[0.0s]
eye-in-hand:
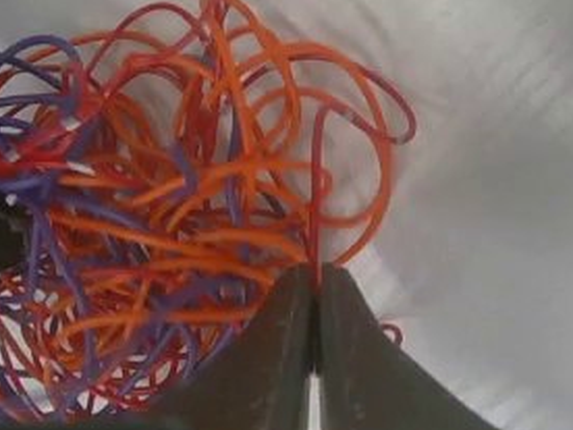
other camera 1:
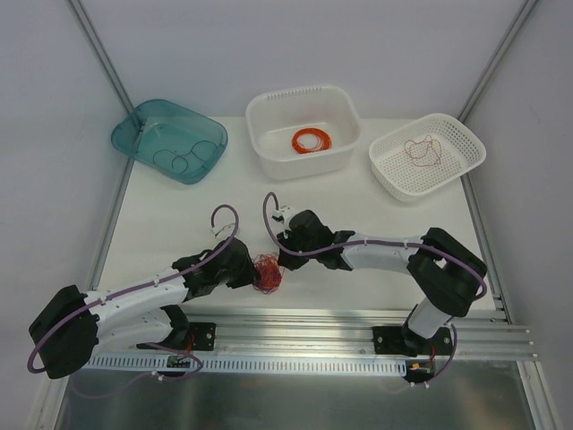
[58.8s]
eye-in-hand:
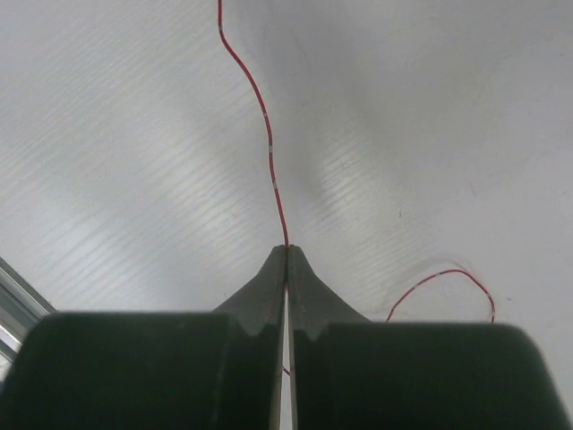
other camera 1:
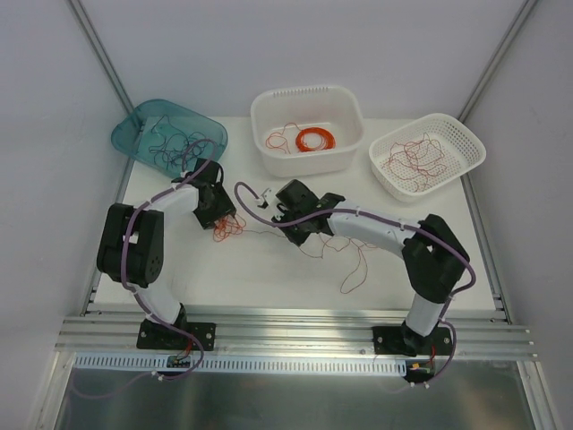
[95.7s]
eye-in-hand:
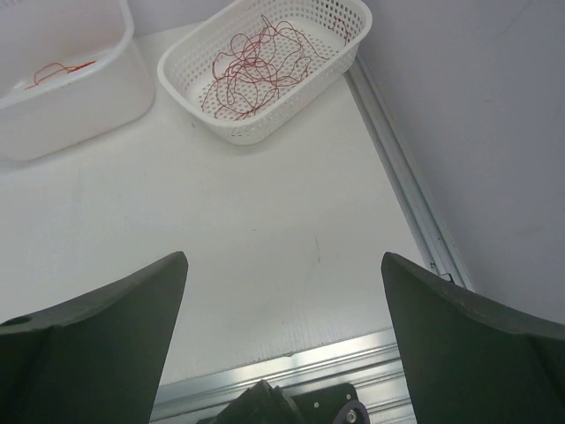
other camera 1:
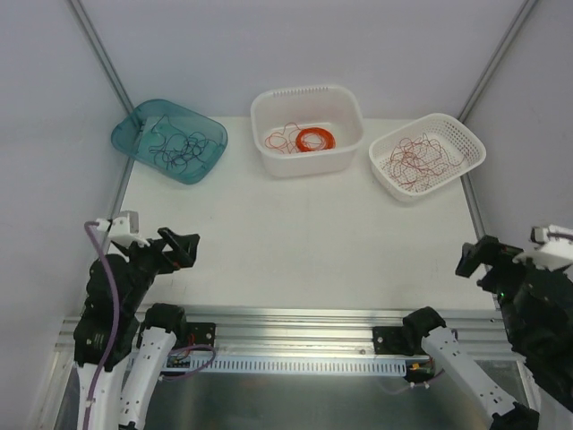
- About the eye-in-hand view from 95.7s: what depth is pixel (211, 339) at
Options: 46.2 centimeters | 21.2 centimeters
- 46.2 centimeters
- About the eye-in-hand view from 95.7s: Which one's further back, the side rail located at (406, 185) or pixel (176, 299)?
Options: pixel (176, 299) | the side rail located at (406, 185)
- the side rail located at (406, 185)
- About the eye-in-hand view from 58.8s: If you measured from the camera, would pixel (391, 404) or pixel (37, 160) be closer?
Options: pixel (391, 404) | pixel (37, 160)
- pixel (391, 404)
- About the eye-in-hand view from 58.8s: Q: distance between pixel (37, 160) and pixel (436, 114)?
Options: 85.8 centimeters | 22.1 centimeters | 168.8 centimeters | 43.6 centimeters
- 22.1 centimeters
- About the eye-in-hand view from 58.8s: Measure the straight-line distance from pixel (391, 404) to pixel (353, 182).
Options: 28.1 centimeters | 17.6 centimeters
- 17.6 centimeters
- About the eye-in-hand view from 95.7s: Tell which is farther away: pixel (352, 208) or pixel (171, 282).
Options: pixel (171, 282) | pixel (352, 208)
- pixel (352, 208)
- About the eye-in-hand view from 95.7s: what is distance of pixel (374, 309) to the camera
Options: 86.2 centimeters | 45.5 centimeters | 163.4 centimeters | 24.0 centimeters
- 45.5 centimeters
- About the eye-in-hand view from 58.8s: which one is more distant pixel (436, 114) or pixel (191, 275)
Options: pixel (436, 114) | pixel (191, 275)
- pixel (191, 275)
